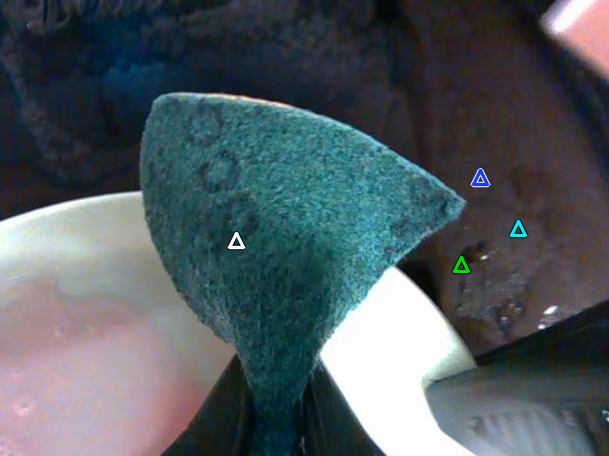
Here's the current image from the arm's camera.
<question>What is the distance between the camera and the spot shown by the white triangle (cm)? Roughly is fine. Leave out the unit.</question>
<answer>8</answer>
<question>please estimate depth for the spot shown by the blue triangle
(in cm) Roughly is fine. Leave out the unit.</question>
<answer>16</answer>
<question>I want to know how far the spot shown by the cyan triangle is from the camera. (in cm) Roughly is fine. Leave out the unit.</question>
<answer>16</answer>
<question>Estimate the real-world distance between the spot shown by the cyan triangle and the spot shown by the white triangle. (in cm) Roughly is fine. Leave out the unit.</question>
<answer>12</answer>
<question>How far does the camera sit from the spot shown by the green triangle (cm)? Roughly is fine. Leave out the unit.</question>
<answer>15</answer>
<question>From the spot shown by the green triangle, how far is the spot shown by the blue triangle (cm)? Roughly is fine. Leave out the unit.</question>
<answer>3</answer>
